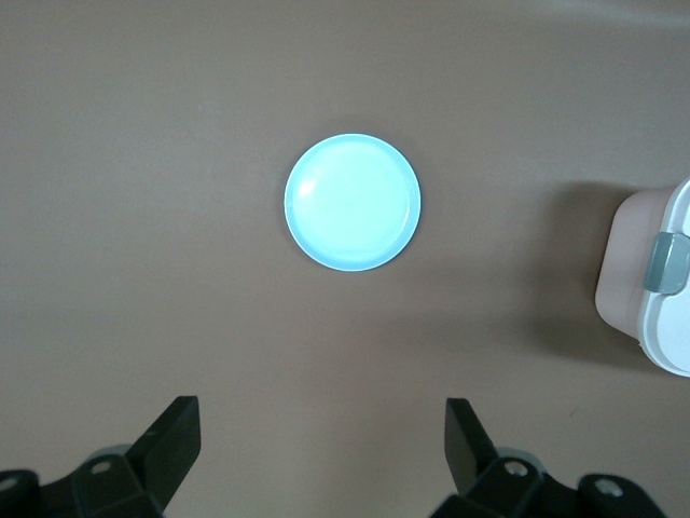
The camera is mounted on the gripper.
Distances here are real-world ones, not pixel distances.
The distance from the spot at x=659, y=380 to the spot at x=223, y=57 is 77.9 centimetres.
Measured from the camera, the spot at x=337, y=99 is 56.9 centimetres away.
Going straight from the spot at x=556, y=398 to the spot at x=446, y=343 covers 18.8 centimetres.
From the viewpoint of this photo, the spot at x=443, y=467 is 63.0 centimetres away.
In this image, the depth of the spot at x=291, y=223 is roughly 57.1 centimetres.
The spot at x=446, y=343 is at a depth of 60.8 centimetres.
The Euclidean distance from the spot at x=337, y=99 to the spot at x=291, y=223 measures 18.1 centimetres.
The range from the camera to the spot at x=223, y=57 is 56.1 centimetres.
